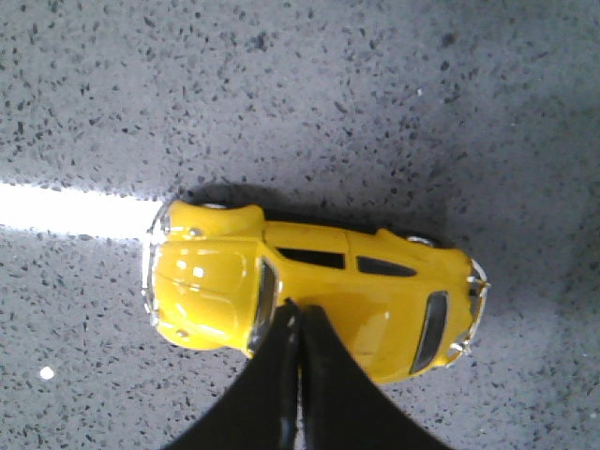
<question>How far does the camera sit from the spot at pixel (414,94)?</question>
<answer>15.1 cm.</answer>
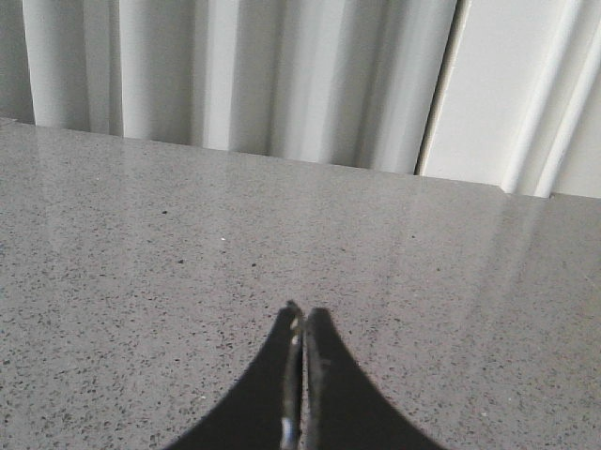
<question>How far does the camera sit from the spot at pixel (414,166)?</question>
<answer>66.0 cm.</answer>
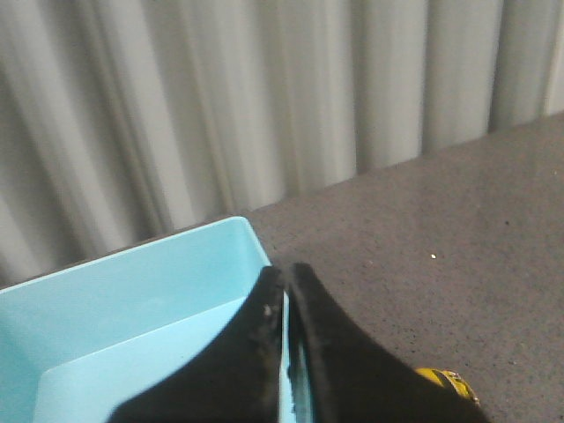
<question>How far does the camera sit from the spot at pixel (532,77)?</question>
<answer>72.8 cm.</answer>
